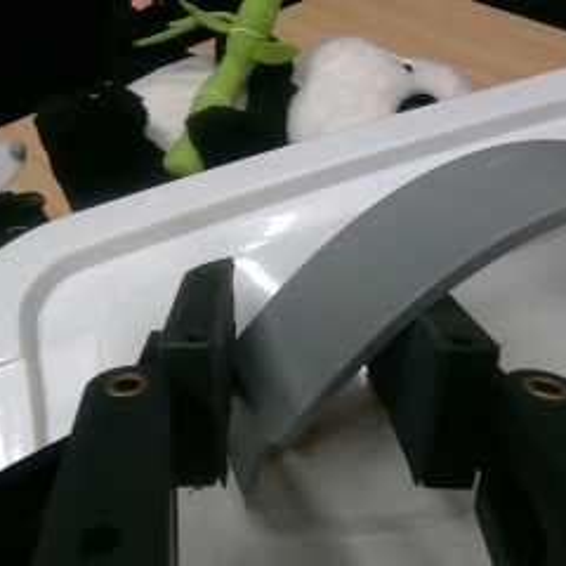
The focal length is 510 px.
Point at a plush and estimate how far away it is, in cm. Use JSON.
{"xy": [109, 126], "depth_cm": 21.2}
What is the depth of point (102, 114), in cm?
21.0
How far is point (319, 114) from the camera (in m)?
0.234
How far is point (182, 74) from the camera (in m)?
0.267
